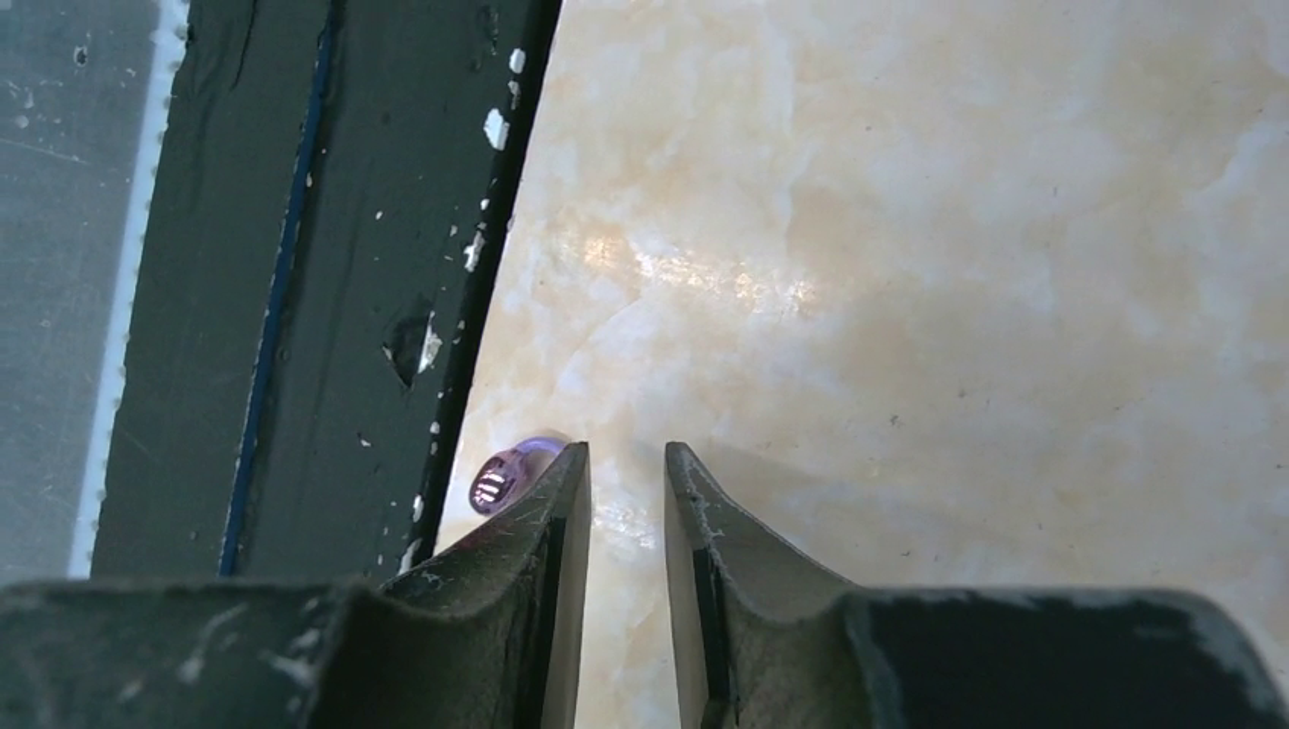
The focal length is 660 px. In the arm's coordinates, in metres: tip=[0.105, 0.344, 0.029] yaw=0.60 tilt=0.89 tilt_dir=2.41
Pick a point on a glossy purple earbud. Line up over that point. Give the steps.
Glossy purple earbud: at (513, 470)
Where the gripper would land: (649, 448)
Error right in the picture ≈ -0.038 m
Error up in the picture ≈ -0.007 m
Picture right, in the arm's axes = (cos(yaw), sin(yaw)) = (cos(0.60), sin(0.60)) = (0.825, 0.565)
Picture up, in the arm's axes = (-sin(yaw), cos(yaw)) = (-0.565, 0.825)
Move = error right × picture right + error up × picture up = -0.038 × (0.825, 0.565) + (-0.007) × (-0.565, 0.825) = (-0.027, -0.027) m
New position = tip + move = (0.105, 0.344) + (-0.027, -0.027) = (0.078, 0.317) m
Distance to move = √((-0.027)² + (-0.027)²) = 0.038 m
Lined up before moving (within 0.02 m)? 0.038 ≥ 0.02, so no
